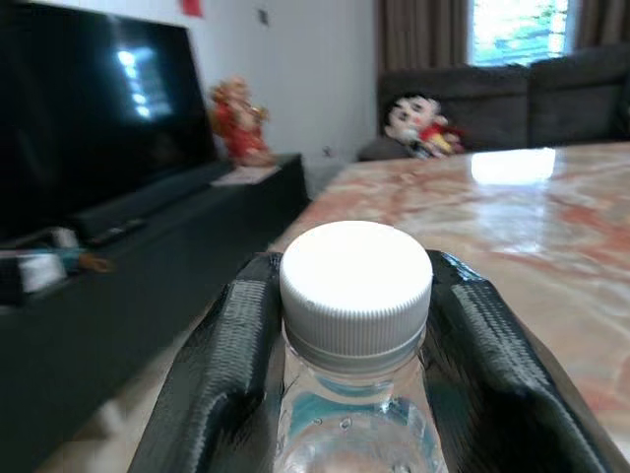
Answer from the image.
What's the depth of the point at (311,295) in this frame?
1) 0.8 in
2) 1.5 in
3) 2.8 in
3)
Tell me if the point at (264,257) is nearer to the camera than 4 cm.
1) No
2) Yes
1)
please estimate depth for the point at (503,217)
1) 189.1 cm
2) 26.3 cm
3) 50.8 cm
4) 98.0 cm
3)
